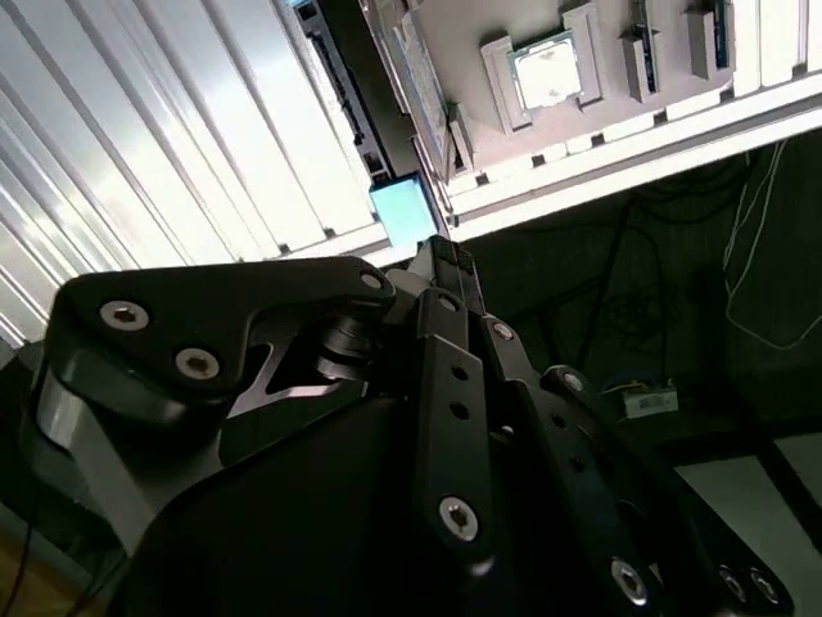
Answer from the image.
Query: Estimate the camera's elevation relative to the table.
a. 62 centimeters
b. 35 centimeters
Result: b.
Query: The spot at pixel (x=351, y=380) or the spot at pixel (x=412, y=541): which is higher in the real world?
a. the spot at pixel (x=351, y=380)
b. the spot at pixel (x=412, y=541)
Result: b.
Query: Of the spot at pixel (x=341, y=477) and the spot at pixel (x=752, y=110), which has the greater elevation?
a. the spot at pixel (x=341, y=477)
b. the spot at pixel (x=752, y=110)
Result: a.
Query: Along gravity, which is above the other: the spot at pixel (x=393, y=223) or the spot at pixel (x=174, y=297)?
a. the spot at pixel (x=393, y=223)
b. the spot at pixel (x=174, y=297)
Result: b.
